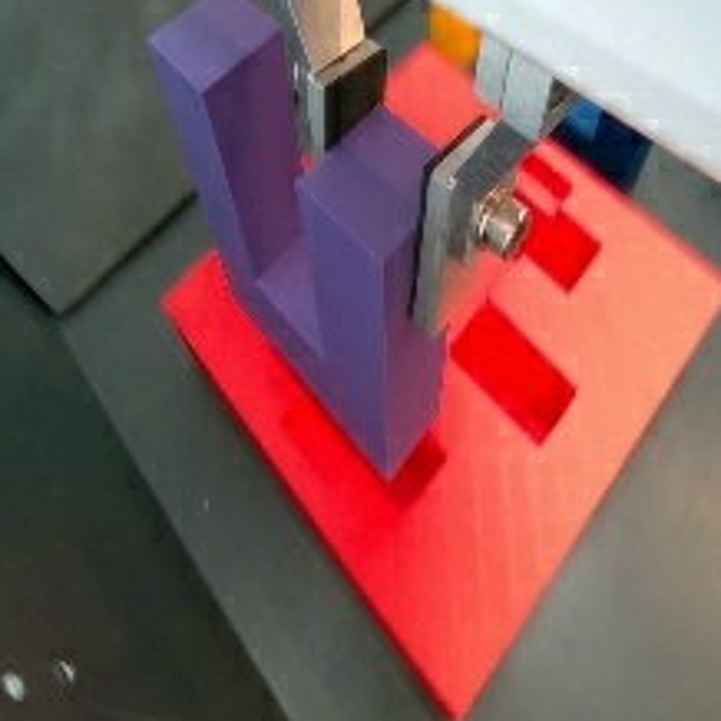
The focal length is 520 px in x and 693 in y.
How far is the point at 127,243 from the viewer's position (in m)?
0.38

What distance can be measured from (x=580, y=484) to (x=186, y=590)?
0.682ft

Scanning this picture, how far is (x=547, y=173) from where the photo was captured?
32.9cm

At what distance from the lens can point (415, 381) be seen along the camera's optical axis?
0.17 meters

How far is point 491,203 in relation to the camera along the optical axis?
0.379 ft

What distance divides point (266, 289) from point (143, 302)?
20.4 cm

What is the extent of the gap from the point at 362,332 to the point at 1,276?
12.66 inches

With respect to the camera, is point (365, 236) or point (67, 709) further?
point (67, 709)

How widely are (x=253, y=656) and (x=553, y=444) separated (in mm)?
181

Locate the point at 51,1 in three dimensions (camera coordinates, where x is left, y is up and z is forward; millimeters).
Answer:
(206, 180, 341)

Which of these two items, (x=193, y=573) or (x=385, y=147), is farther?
(x=193, y=573)

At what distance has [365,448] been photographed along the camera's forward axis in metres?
0.20

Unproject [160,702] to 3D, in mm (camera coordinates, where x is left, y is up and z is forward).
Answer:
(81, -104, 208)

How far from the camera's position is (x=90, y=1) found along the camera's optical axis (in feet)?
1.15

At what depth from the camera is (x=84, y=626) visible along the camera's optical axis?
20.3 centimetres

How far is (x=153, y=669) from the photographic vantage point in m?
0.22

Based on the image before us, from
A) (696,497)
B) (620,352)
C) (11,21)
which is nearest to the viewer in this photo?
(620,352)

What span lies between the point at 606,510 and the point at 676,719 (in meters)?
0.08

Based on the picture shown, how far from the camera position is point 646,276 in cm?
29.1

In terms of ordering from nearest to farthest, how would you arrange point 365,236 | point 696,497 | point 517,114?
point 517,114 → point 365,236 → point 696,497

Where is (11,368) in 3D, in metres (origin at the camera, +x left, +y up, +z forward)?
(0.195, -0.003, 0.286)

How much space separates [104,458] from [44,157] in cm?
16.8

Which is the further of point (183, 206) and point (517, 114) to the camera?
point (183, 206)
